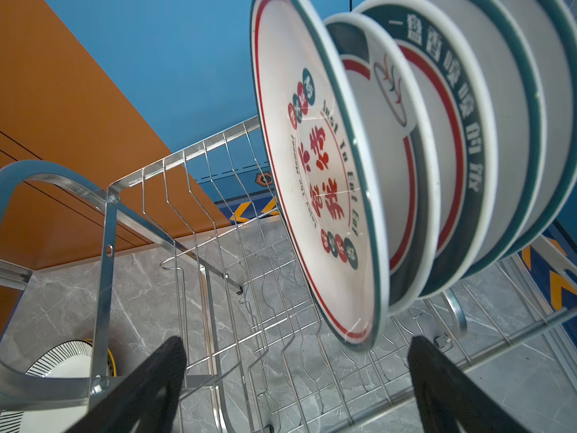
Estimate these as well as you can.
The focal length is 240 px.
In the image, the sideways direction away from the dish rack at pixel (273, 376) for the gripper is right.
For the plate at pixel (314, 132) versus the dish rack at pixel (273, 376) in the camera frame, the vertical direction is up.
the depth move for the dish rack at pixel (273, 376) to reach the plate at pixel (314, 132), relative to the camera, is closer
